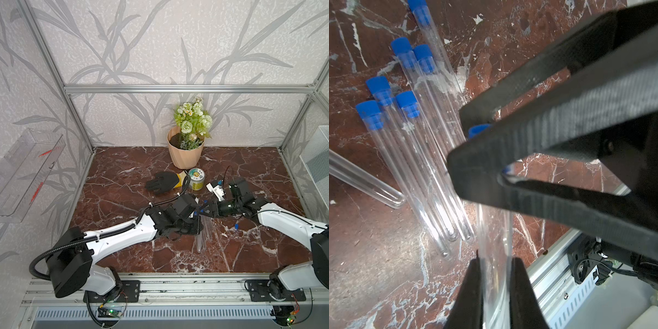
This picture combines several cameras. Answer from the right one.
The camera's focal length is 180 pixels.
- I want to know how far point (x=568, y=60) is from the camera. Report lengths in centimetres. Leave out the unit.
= 8.1
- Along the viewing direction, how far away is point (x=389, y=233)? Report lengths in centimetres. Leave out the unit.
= 17.3
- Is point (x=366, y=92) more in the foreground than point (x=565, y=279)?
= Yes
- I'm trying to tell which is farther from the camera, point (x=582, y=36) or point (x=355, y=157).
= point (x=355, y=157)
